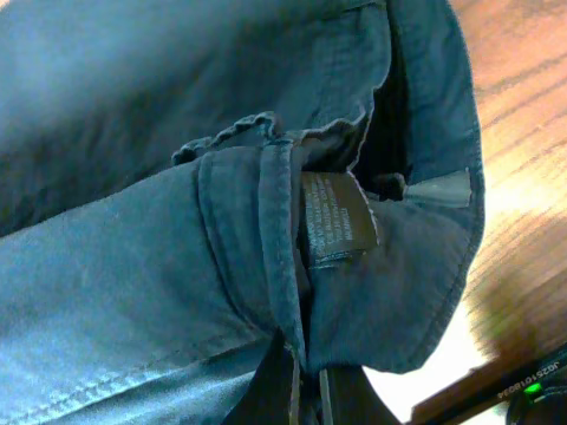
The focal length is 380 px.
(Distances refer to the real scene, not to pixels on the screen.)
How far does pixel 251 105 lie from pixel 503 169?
0.643 ft

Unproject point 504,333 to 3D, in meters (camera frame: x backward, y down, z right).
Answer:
(-0.264, 0.087, 0.159)

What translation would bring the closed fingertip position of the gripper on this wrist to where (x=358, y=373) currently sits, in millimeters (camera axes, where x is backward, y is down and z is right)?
(26, -5, 8)

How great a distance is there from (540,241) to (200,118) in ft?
0.911

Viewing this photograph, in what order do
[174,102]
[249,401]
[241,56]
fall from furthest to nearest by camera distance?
[174,102]
[241,56]
[249,401]

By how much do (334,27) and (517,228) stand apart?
0.641 feet

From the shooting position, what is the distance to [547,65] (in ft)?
0.770

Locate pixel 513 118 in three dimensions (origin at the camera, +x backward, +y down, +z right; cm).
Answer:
(-24.4, -6.3, 15.4)

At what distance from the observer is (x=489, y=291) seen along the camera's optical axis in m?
0.263

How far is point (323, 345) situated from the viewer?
0.089 meters

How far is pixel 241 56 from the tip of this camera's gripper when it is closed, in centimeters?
27.1

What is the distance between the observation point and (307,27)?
29.1 cm

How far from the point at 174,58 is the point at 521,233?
30.3cm

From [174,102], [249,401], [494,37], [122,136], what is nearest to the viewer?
[249,401]

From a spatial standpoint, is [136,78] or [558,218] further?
[136,78]

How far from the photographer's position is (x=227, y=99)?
321mm

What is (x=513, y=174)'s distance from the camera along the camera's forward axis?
24.9 cm

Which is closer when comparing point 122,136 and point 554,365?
point 554,365

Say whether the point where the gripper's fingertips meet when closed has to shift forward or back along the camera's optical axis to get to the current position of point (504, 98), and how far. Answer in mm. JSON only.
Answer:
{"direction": "forward", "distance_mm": 150}

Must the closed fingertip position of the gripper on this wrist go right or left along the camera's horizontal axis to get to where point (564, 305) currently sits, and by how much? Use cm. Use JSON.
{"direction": "right", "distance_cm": 18.8}

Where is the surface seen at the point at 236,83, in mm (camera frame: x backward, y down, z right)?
(-316, -106, -37)

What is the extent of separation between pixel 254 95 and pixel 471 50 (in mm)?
164

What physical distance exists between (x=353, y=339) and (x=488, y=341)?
0.225 metres

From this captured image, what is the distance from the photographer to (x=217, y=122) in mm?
325

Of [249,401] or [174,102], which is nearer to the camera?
[249,401]

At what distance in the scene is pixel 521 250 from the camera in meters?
0.254

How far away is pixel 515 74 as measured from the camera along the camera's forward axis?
24.1cm
